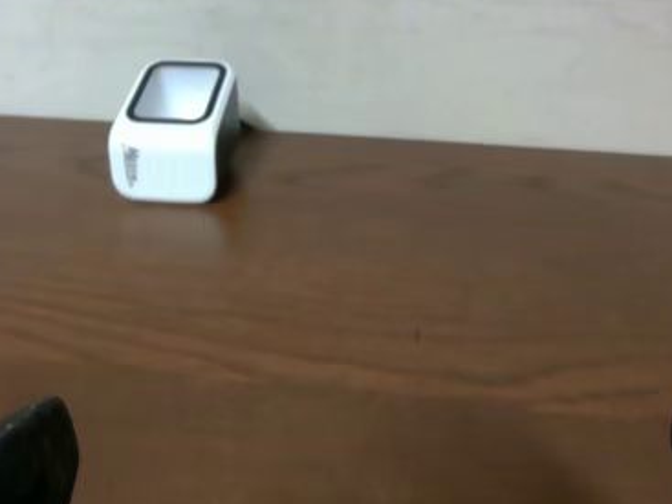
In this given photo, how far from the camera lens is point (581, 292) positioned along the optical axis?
402 millimetres

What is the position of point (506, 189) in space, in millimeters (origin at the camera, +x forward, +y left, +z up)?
(526, -153, 56)

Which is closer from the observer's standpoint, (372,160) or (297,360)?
(297,360)

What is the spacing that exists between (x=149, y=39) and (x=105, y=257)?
0.277 metres

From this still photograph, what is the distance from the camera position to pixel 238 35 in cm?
58.9

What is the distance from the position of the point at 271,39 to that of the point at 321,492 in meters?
0.448

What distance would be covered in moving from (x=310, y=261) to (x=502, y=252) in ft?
0.473

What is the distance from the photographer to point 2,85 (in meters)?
0.659

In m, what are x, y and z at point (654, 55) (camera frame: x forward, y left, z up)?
(0.540, -0.303, 0.186)

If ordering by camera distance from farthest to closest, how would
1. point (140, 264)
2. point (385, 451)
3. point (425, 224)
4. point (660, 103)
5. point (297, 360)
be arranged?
point (660, 103) > point (425, 224) > point (140, 264) > point (297, 360) > point (385, 451)

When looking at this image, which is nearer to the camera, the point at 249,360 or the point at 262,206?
the point at 249,360

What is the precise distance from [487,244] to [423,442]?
0.638 feet

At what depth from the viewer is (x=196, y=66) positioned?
531 mm

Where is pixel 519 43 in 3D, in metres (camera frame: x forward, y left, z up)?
(0.553, -0.176, 0.200)

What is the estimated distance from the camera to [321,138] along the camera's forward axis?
2.035 ft

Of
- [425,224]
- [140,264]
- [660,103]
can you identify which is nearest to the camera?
[140,264]

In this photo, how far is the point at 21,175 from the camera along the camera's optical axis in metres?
0.550

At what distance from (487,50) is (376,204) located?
0.200 metres

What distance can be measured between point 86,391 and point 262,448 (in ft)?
0.351

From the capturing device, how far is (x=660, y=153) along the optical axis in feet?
1.932

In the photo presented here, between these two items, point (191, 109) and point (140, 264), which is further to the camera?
point (191, 109)

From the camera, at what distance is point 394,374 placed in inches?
13.37

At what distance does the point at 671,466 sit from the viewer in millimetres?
286
